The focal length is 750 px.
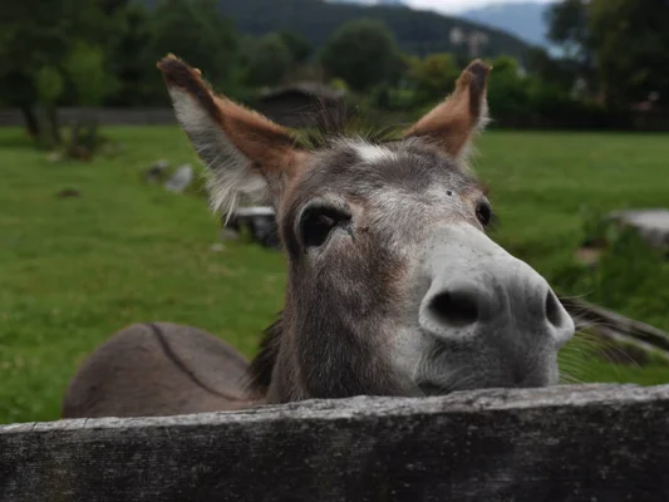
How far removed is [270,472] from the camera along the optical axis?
4.52ft

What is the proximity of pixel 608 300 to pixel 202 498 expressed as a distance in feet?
28.6

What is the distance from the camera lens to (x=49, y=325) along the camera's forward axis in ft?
28.1

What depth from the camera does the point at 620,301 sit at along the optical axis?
9.24 meters

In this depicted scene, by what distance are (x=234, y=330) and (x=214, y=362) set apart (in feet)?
11.0

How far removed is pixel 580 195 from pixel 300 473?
17.0 meters

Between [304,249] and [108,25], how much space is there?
46691 millimetres

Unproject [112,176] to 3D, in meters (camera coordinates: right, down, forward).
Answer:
(-7.06, -2.37, 24.08)

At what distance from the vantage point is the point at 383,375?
7.91 ft

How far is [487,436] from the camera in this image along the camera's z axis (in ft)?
4.33

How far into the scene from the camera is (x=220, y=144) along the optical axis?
3542mm

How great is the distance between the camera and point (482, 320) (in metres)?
1.98

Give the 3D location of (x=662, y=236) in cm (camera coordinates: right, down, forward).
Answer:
(490, -22, 1120)

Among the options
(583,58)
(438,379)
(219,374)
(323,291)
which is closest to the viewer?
(438,379)

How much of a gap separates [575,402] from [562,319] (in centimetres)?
83

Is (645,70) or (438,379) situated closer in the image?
(438,379)

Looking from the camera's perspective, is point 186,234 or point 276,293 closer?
point 276,293

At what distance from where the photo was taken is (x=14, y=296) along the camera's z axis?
968cm

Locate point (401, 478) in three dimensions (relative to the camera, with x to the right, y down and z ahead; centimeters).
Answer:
(12, 40, 134)

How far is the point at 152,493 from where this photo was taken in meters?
1.43

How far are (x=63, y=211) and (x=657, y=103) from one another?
53.3 meters

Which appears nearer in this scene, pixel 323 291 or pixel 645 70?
pixel 323 291

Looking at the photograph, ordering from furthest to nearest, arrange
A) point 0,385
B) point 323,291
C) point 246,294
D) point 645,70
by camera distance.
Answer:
point 645,70 > point 246,294 > point 0,385 > point 323,291
